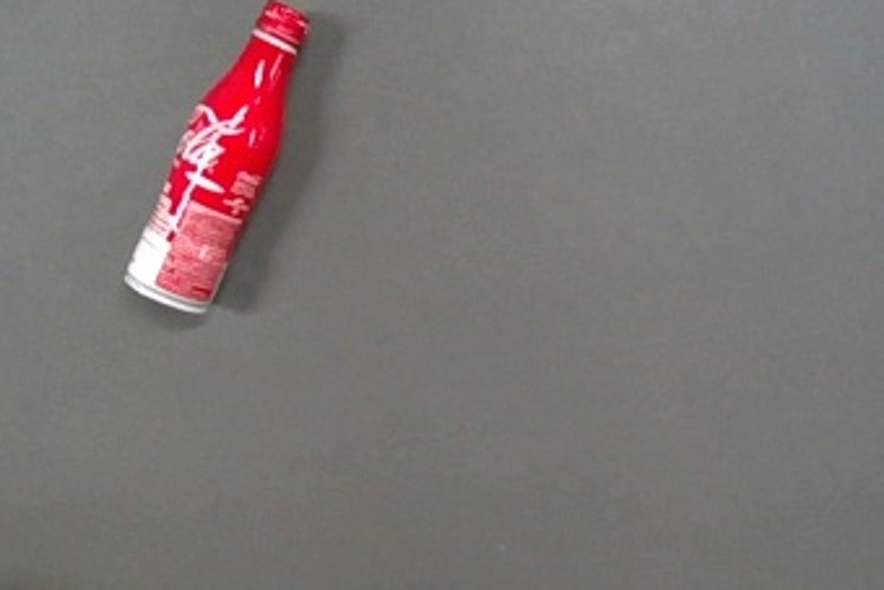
Width of the bottle located at [232, 141] please. -> Around 5.2 cm
The bottle located at [232, 141] — how long is it? -> Around 18.7 cm
Need depth of the bottle located at [232, 141] from the camera. -> Around 57.7 cm
